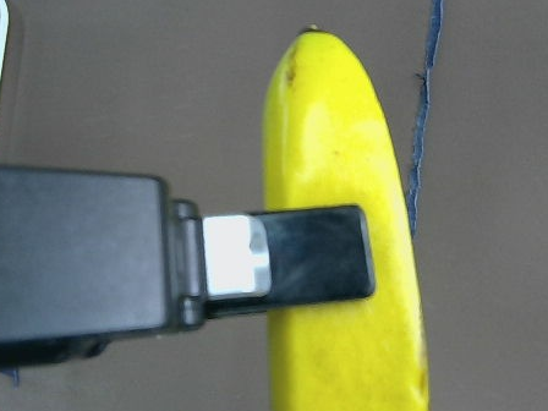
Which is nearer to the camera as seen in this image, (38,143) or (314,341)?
(314,341)

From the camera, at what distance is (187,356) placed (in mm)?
459

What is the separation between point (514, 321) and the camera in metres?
0.37

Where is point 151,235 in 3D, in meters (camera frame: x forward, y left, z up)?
(0.109, 0.023, -0.006)

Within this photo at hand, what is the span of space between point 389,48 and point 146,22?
0.677ft

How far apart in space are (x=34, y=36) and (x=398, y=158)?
0.35m

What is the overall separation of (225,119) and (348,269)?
0.33m

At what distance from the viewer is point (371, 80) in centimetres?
40.0

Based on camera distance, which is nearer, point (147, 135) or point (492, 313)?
point (492, 313)

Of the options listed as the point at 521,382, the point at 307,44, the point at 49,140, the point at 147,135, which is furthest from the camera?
the point at 49,140

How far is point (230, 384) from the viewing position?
0.45 meters

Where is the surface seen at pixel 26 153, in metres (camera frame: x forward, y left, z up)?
(0.514, 0.225, 0.047)

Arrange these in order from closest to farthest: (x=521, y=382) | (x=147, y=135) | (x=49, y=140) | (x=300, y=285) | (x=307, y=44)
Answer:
(x=300, y=285) → (x=307, y=44) → (x=521, y=382) → (x=147, y=135) → (x=49, y=140)

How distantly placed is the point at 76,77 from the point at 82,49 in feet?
0.08

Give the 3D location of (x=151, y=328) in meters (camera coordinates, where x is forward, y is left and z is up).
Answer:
(0.106, 0.023, -0.023)

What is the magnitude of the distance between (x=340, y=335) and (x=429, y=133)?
28.1 centimetres

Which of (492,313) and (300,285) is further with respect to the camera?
(492,313)

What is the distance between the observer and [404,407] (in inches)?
5.15

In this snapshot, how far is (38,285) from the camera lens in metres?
0.10

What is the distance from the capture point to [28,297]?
0.10 m

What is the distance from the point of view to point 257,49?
43.1 centimetres

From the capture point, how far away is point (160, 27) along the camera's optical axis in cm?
46.2

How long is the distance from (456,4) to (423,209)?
0.466 feet
